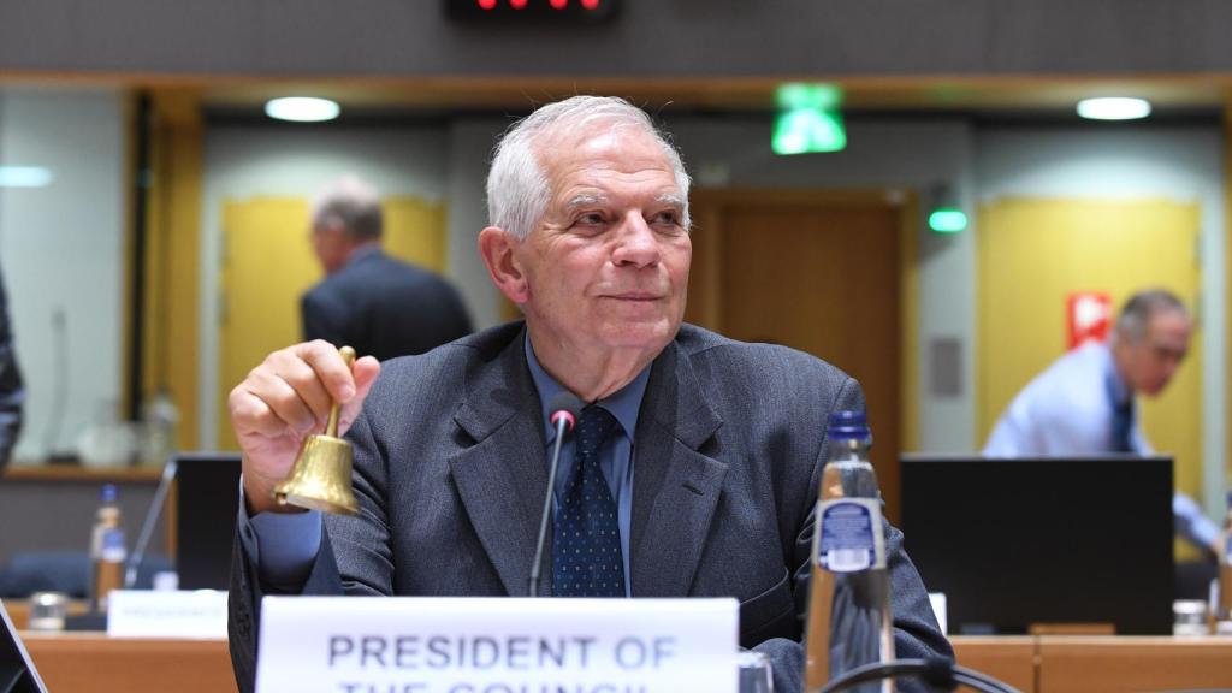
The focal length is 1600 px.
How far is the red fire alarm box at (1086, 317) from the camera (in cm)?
696.9
